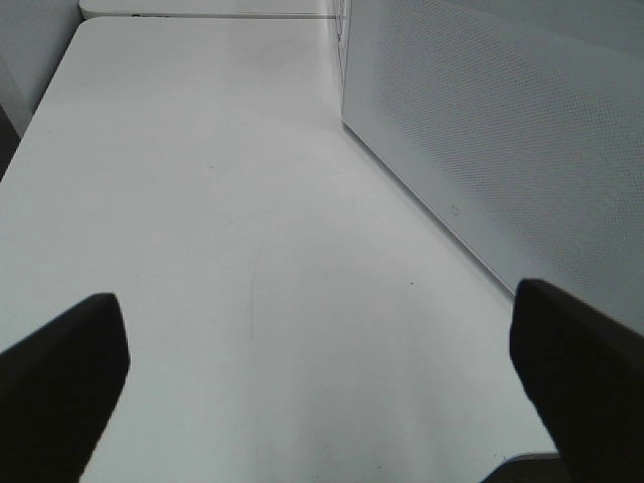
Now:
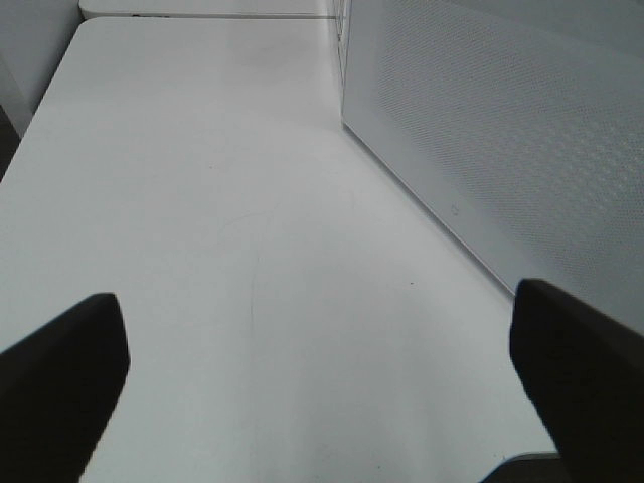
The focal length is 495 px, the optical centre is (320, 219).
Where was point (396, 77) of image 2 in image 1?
[397, 77]
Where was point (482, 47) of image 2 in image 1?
[483, 47]
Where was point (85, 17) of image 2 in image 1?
[84, 17]
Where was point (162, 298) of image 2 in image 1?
[162, 298]
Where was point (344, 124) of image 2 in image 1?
[344, 124]
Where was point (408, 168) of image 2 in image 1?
[408, 168]
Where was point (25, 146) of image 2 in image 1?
[24, 146]
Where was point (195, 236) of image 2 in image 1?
[195, 236]
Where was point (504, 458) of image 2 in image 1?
[505, 458]
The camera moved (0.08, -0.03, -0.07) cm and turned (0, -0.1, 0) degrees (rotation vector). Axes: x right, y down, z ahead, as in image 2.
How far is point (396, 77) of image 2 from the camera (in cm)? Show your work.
In image 1: (397, 77)
Lens distortion: small
With the camera's turn undone = (397, 77) rotated by (0, 0.1, 0) degrees = (398, 77)
Parallax in x = 398 − 396 = 2 px, too small to triangulate
Depth by eye ≈ 45.1 cm
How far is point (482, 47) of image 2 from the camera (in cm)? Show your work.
In image 1: (483, 47)
Lens distortion: small
With the camera's turn undone = (483, 47) rotated by (0, 0.1, 0) degrees = (484, 47)
Parallax in x = 484 − 482 = 2 px, too small to triangulate
Depth by eye ≈ 35.0 cm
